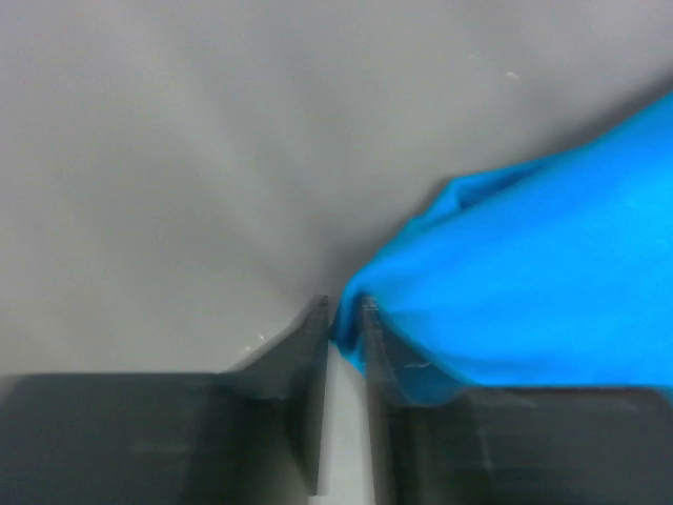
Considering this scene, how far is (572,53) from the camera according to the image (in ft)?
0.483

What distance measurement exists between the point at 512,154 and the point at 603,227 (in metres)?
0.041

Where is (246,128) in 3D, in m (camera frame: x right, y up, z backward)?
(-0.035, 0.046, -0.152)

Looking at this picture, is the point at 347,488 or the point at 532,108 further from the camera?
the point at 347,488

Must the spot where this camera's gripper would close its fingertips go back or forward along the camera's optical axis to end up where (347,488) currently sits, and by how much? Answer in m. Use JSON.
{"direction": "forward", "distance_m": 0.032}

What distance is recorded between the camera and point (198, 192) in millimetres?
156

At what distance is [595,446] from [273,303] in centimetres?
14.2

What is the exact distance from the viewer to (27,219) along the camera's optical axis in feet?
0.517

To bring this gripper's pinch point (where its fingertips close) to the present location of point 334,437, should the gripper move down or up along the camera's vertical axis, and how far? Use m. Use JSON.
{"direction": "down", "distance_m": 0.060}

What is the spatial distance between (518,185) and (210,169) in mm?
112

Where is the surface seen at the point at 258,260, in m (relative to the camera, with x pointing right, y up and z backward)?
(-0.033, -0.003, -0.161)

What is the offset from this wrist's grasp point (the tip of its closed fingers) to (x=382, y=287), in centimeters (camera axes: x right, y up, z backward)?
(1.4, 0.7, 0.0)

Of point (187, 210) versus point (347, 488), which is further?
point (347, 488)

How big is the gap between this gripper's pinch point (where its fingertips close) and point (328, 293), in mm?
16

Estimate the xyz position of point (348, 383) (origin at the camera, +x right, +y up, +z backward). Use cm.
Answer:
(0.3, -5.4, -17.1)

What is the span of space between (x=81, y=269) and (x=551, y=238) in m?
0.179

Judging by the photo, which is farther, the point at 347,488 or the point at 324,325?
the point at 347,488

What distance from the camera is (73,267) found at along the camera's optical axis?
161mm

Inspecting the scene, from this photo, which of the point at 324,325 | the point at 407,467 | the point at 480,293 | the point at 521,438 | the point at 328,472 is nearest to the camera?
the point at 521,438

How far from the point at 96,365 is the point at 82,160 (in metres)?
0.083

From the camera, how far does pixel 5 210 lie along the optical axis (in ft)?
0.515

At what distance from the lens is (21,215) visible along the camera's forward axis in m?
0.157

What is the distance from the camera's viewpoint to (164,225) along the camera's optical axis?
0.519 feet

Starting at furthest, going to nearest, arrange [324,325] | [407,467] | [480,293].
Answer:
[480,293]
[324,325]
[407,467]

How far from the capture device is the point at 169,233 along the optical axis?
0.159 m

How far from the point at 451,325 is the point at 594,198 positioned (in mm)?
67

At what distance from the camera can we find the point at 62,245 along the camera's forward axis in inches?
6.28
